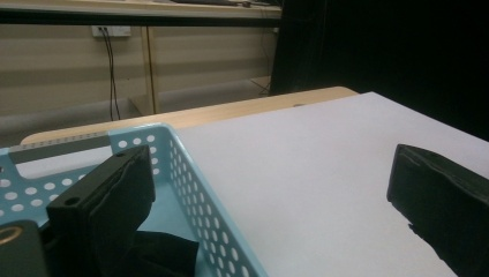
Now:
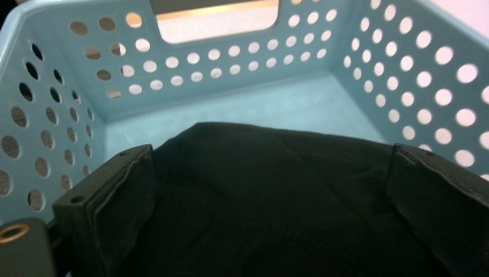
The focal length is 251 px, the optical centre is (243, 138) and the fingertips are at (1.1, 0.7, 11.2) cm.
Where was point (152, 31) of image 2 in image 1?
[12, 173]
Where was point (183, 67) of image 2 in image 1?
[41, 193]
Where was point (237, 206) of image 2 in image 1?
out of view
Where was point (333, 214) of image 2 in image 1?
out of view
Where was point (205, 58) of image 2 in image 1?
[60, 185]
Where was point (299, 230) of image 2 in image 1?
out of view
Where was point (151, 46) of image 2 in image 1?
[12, 183]
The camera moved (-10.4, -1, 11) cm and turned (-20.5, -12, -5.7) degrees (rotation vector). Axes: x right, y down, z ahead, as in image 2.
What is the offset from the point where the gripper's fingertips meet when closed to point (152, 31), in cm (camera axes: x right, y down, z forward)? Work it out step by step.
Match in image 1: (12, 173)
Lens distortion: small
With the camera's turn undone = (12, 173) rotated by (20.5, 12, 5.7) degrees = (92, 65)
Disparity in x = 92 − 152 = -60 px
Pixels from centre = 92 − 243 = -151 px
Depth = (focal length × move right − pixels from centre × move ahead) ÷ disparity = (251 × (-10.4) − (-151) × 11) ÷ (-60) = (-2610.4 − (-1661)) ÷ (-60) = -949.4 ÷ (-60) = 15.8 cm
Right of the camera = (x − centre x) × depth ÷ focal length = (152 − 243) × 15.8 ÷ 251 = -5.7 cm
Down from the camera = (y − centre y) × depth ÷ focal length = (31 − 138) × 15.8 ÷ 251 = -6.7 cm
Offset = (right, down, depth) − fingertips = (-5.7, -6.7, 15.8) − (1.1, 0.7, 11.2) = (-6.8, -7.4, 4.6) cm
If I closed now, would that point be between the fingertips? no
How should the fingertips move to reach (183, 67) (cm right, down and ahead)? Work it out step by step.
Match in image 1: (41, 193)
Lens distortion: small
With the camera's turn undone = (41, 193) rotated by (20.5, 12, 5.7) degrees = (117, 85)
Disparity in x = 117 − 183 = -66 px
Pixels from centre = 117 − 243 = -126 px
Depth = (focal length × move right − pixels from centre × move ahead) ÷ disparity = (251 × (-10.4) − (-126) × 11) ÷ (-66) = (-2610.4 − (-1386)) ÷ (-66) = -1224.4 ÷ (-66) = 18.6 cm
Right of the camera = (x − centre x) × depth ÷ focal length = (183 − 243) × 18.6 ÷ 251 = -4.4 cm
Down from the camera = (y − centre y) × depth ÷ focal length = (67 − 138) × 18.6 ÷ 251 = -5.3 cm
Offset = (right, down, depth) − fingertips = (-4.4, -5.3, 18.6) − (1.1, 0.7, 11.2) = (-5.5, -6.0, 7.4) cm
If I closed now, would that point be between the fingertips? no
